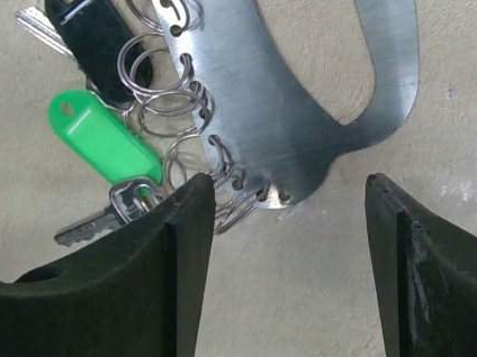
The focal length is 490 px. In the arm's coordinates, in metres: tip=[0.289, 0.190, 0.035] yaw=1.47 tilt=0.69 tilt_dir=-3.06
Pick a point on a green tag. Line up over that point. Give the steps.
Green tag: pixel (95, 134)
Spot straight below the gripper: (301, 161)
Gap right in the image: about -0.073 m
Gap up in the image: about 0.010 m
Image right, in the arm's axes = (cos(yaw), sin(yaw)) = (cos(1.47), sin(1.47)) = (0.101, 0.995)
Image up, in the arm's axes = (-sin(yaw), cos(yaw)) = (-0.995, 0.101)
Move = gap right * image right + gap up * image up = -0.073 * (0.101, 0.995) + 0.010 * (-0.995, 0.101) = (-0.017, -0.072) m
Goal = tip + move = (0.289, 0.190) + (-0.017, -0.072) = (0.272, 0.118) m
Length of the move = sqrt((-0.017)^2 + (-0.072)^2) = 0.074 m
Lined up before moving (within 0.02 m)? 0.074 >= 0.02, so no
